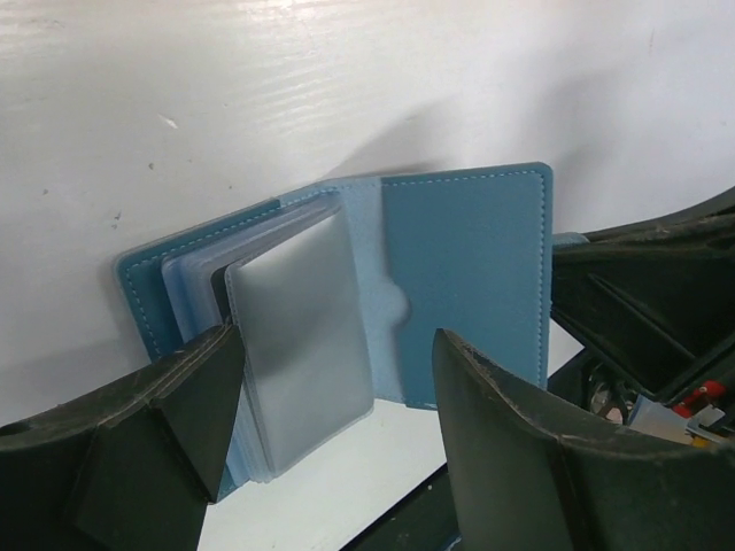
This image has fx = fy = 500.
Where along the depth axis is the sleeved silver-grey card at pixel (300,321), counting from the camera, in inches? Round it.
6 inches
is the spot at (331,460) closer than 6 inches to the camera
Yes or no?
no
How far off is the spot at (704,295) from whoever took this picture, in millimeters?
189 millimeters
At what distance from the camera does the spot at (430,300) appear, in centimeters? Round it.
19 centimeters
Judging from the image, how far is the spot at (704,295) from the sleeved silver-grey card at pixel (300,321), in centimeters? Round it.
15 centimeters
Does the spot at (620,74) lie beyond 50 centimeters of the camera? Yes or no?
no
